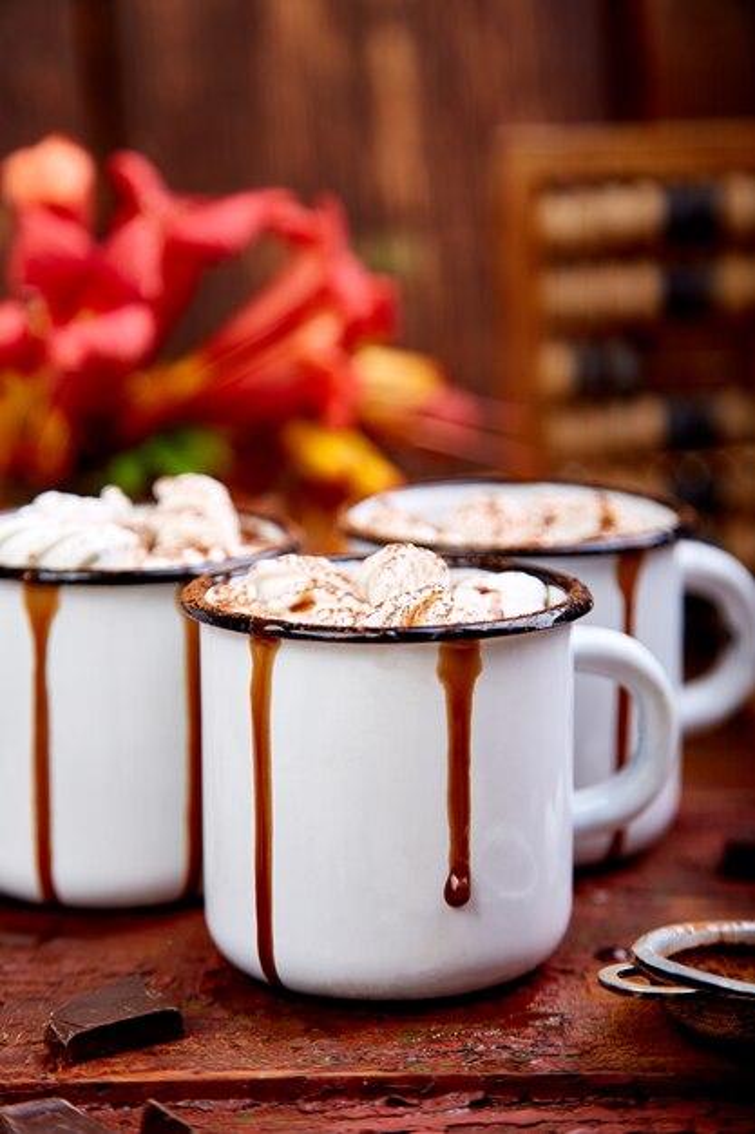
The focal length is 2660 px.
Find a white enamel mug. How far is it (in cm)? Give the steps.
Pixel: (404, 794)
Edge pixels: (205, 866), (672, 696)
Apparent size = √((672 - 205)² + (866 - 696)²) = 497 px
Physical size ≈ 10.5 cm
Distance from the camera = focal length × physical size / apparent size = 2660 × 10.5 / 497 = 56.2 cm
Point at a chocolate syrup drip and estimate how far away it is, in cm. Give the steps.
Pixel: (265, 801)
Edge pixels: (261, 638), (268, 982)
Apparent size = √((268 - 261)² + (982 - 638)²) = 344 px
Physical size ≈ 7.3 cm
Distance from the camera = focal length × physical size / apparent size = 2660 × 7.3 / 344 = 56.4 cm
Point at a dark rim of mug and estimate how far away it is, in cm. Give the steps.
Pixel: (399, 633)
Edge pixels: (189, 615), (591, 604)
Apparent size = √((591 - 189)² + (615 - 604)²) = 402 px
Physical size ≈ 8.5 cm
Distance from the camera = focal length × physical size / apparent size = 2660 × 8.5 / 402 = 56.2 cm
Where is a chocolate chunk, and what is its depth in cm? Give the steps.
Pixel: (111, 1022)
Edge pixels: (46, 1035), (178, 1009)
Apparent size = √((178 - 46)² + (1035 - 1009)²) = 135 px
Physical size ≈ 2.8 cm
Distance from the camera = focal length × physical size / apparent size = 2660 × 2.8 / 135 = 55.2 cm
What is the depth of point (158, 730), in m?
0.621
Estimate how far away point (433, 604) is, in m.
0.563
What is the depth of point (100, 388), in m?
0.773
